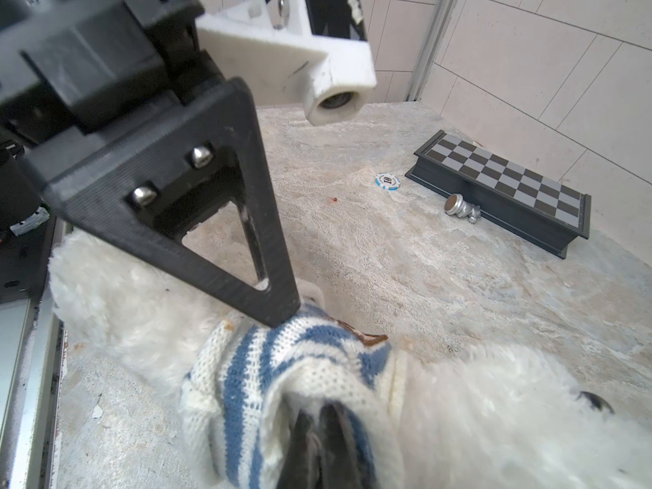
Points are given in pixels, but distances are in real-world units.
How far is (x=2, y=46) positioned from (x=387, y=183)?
1.386 ft

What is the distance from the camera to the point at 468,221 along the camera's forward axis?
1.382 ft

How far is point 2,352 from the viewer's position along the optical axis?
196 millimetres

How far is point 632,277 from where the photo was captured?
401 millimetres

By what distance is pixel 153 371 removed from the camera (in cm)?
10.9

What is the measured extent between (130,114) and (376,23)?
0.710 meters

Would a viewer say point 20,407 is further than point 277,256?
Yes

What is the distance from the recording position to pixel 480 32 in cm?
61.4

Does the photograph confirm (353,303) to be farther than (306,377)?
Yes

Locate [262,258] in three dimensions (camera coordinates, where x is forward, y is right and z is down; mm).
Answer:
(102, -24, 6)

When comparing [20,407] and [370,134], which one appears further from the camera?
[370,134]

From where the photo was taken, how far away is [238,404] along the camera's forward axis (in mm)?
87

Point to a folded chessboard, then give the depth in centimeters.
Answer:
(505, 186), 43.0 centimeters

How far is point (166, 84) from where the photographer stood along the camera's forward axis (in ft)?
0.269

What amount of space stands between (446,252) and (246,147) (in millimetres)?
332

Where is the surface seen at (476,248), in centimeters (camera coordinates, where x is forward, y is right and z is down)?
(38.2, 20.0, 0.8)

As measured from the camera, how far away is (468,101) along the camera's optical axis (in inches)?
25.95

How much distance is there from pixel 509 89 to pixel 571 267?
368 millimetres
